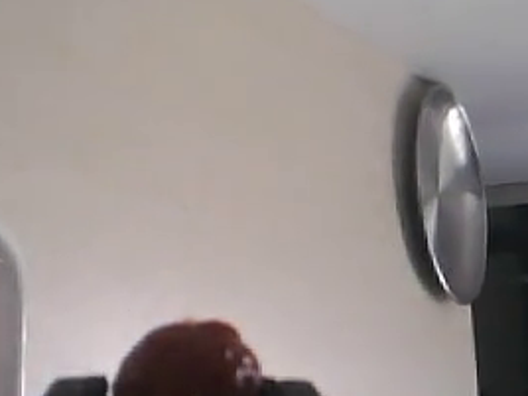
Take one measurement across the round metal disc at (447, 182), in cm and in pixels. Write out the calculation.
True span ≈ 20.0 cm
Opposite edges: (431, 85), (469, 303)
Apparent span = sqrt((469 - 431)^2 + (303 - 85)^2) = 221 px
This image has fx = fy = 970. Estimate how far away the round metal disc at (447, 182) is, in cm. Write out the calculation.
Depth = focal length * true span / apparent span = 970 * 20.0 / 221 = 87.8 cm
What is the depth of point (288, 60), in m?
0.629
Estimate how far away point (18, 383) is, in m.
0.365
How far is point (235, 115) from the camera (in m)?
0.556
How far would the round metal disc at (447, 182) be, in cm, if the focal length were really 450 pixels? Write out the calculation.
Depth = focal length * true span / apparent span = 450 * 20.0 / 221 = 40.7 cm
